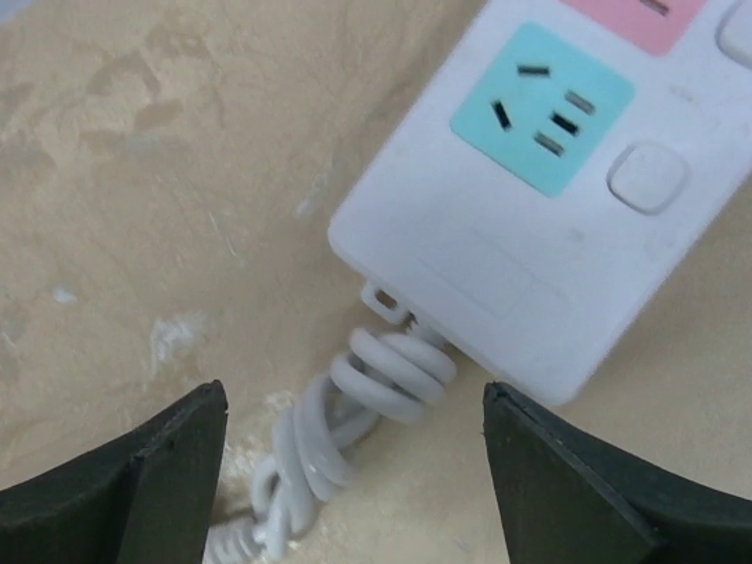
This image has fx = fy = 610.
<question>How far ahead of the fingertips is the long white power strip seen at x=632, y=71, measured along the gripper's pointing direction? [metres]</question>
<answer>Looking down the gripper's axis, the fingertips are behind the long white power strip seen at x=632, y=71 by 0.061 metres.</answer>
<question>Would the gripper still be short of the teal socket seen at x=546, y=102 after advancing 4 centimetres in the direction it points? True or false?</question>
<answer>true</answer>
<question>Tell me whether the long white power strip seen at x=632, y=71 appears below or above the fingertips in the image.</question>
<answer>The long white power strip seen at x=632, y=71 appears above the fingertips in the image.</answer>
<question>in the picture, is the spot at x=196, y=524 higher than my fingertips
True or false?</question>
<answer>False.</answer>
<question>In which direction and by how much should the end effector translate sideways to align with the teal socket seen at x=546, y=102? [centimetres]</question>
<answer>For the fingers to line up with the teal socket seen at x=546, y=102, the hand should shift 4.8 centimetres right.</answer>
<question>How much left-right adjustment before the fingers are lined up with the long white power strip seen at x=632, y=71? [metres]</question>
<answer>The lateral offset of the long white power strip seen at x=632, y=71 from the gripper fingertips is 0.069 metres right.</answer>
